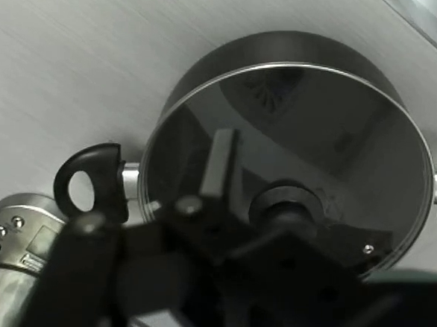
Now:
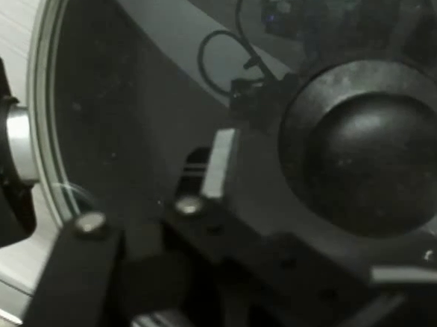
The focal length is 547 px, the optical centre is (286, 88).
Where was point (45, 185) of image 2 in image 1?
[141, 204]
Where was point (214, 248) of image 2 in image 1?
on the gripper
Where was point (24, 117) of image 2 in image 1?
[135, 171]
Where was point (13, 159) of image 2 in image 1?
[124, 189]
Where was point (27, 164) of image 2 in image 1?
[132, 192]
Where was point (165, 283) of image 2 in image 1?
on the gripper
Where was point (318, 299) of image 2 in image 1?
on the gripper
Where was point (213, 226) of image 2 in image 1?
on the gripper
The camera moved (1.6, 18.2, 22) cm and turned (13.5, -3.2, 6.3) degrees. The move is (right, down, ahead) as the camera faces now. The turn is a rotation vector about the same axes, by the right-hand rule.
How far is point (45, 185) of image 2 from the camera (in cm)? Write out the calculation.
Same point in image 1: (141, 204)
Lens distortion: small
Corrected for the turn = (141, 204) rotated by (-13.5, 3.2, -6.3) degrees = (184, 361)
Disparity in y = 361 - 185 = 176 px
Pixels from centre = 361 - 88 = 273 px
Depth = (focal length × move down - pixels from centre × move ahead) / disparity = (547 × 18.2 - 273 × 22) / 176 = (9955.4 - 6006) / 176 = 3949.4 / 176 = 22.4 cm
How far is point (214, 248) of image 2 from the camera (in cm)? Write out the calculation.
Same point in image 1: it moves with the camera, so can't triangulate
Depth ≈ 10.2 cm
